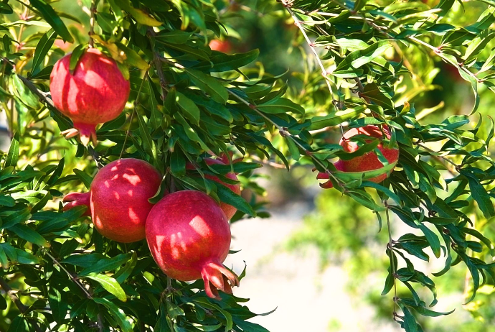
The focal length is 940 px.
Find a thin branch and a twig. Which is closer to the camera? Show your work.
Thin branch: pixel (286, 135), depth ≈ 101.8 cm
Twig: pixel (392, 258), depth ≈ 112.2 cm
Depths: 101.8 < 112.2
Closer to the camera: thin branch
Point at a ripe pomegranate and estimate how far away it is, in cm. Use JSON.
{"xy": [191, 239], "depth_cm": 94.6}
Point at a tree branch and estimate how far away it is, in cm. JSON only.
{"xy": [158, 67], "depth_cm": 100.6}
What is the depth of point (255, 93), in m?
1.03
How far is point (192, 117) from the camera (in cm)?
95.9
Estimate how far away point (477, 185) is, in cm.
111.4
